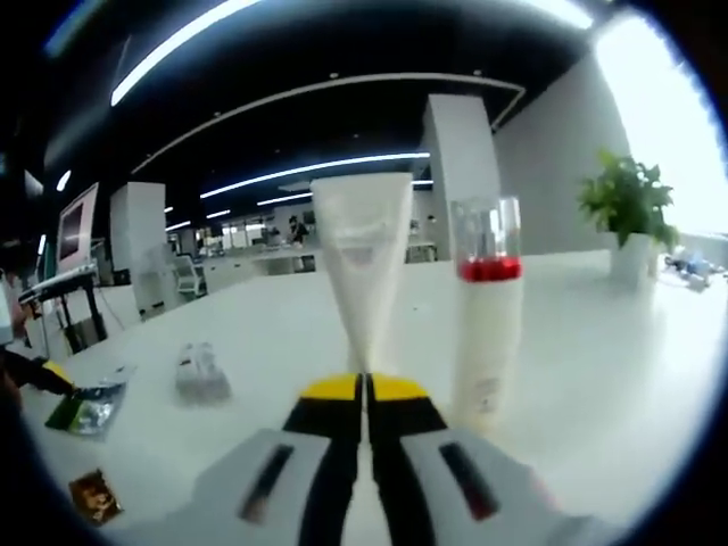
<question>Give the depth of pixel 378,413 relative to the camera. A rough figure will do.</question>
<answer>0.08 metres.</answer>
<question>In this picture, how far from the camera is pixel 463,163? A rough figure will do.</question>
<answer>2.29 metres.</answer>
<question>In this photo, does pixel 374,209 lie less than 0.06 metres from the point the shot was taken from? Yes or no?</question>
<answer>No.</answer>
<question>What distance is pixel 372,255 from the camera at? A rough figure will do.</question>
<answer>0.13 metres.</answer>
<question>How far is pixel 509,346 from where the picture was taken? A rough figure will do.</question>
<answer>0.12 metres.</answer>
<question>What's the depth of pixel 430,224 in this frame? A rough figure will do.</question>
<answer>4.46 metres.</answer>
<question>the camera and pixel 249,367 more than 0.1 metres apart? Yes or no?</question>
<answer>Yes.</answer>
<question>For the log: distance between pixel 463,163 and pixel 249,367? A rough figure will do.</question>
<answer>2.72 metres.</answer>
